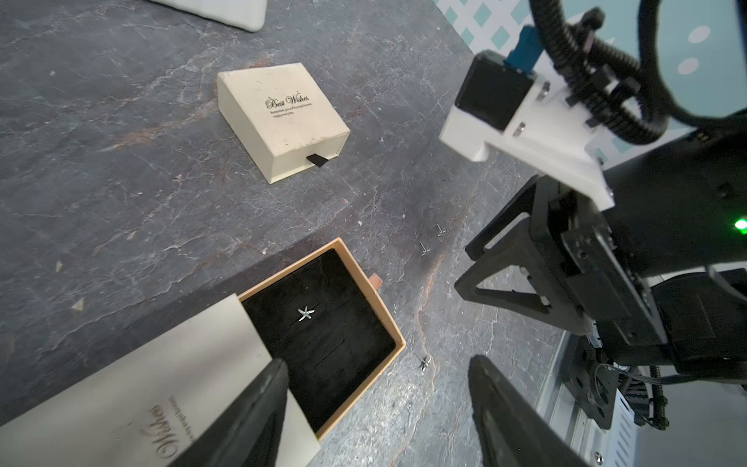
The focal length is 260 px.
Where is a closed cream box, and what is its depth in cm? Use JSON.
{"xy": [282, 117], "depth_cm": 21.1}
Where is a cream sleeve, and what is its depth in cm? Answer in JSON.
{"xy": [141, 364], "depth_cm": 11.9}
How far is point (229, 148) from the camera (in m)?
0.218
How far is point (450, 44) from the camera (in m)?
0.515
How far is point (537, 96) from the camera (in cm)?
12.4
